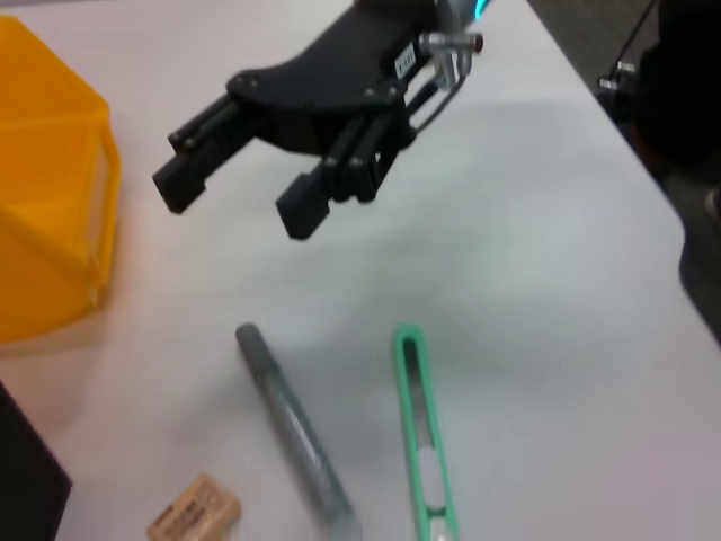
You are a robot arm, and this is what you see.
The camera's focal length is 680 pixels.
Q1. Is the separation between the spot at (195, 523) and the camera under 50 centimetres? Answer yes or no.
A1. Yes

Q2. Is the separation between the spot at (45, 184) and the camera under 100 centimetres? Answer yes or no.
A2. Yes

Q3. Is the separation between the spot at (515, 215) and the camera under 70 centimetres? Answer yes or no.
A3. Yes

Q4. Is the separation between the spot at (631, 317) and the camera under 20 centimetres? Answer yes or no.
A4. No

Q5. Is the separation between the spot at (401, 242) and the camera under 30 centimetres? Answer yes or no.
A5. No

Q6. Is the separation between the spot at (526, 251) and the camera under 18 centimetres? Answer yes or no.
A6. No

